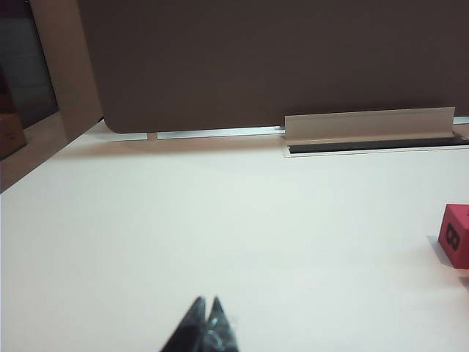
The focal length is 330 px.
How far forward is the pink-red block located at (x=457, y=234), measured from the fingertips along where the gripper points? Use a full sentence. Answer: Moving straight along its axis, the tool tip reaches the level of the pink-red block located at (x=457, y=234) after 211 millimeters.
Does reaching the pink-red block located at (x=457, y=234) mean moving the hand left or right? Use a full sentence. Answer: The side of the gripper that the pink-red block located at (x=457, y=234) is on is the right.
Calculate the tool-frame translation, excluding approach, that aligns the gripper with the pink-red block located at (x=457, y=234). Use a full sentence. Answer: Aligning the claw with the pink-red block located at (x=457, y=234) in the end effector's frame takes 231 millimeters to the right and 140 millimeters down.
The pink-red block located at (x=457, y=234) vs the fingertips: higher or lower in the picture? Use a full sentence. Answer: In the picture, the pink-red block located at (x=457, y=234) appears higher than the fingertips.
